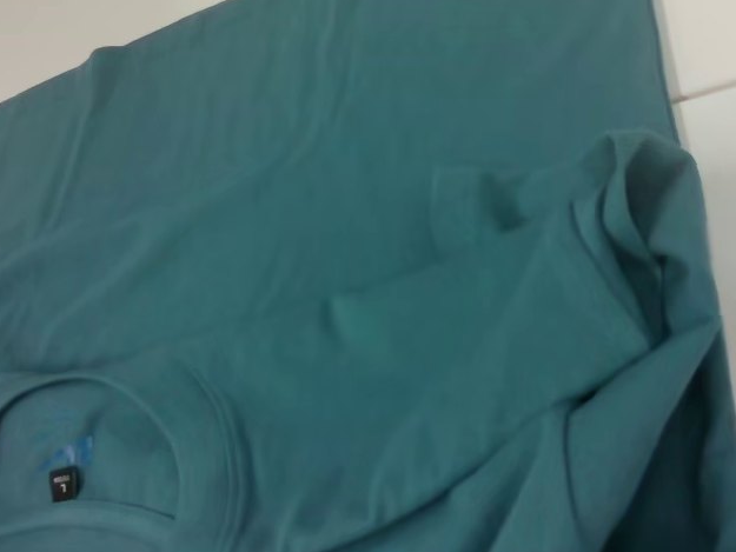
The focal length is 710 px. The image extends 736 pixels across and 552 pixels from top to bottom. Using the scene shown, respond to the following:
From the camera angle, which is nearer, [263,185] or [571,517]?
[571,517]

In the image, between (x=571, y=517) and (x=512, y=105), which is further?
(x=512, y=105)

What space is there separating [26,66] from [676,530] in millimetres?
563

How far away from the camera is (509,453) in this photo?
23.6cm

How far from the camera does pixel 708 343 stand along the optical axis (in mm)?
224

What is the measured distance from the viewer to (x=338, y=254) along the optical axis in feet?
1.04

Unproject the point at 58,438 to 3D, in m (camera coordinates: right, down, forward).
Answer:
(-0.145, 0.076, 0.339)

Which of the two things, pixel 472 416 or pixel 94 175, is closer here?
pixel 472 416

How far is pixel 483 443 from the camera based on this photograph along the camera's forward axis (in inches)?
9.47

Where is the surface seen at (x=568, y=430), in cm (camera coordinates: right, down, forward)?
(6.5, 5.0, 23.2)

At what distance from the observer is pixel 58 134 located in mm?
490

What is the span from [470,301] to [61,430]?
20.7 cm

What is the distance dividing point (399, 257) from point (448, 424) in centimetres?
8.2

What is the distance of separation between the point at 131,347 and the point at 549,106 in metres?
0.23

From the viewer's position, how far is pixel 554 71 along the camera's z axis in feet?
1.04

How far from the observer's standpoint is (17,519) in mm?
324

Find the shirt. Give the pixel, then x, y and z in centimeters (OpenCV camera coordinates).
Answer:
(346, 172), at (-1.0, -5.0, 34.4)

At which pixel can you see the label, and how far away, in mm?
(63,483), 323 mm

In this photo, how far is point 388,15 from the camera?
15.47 inches
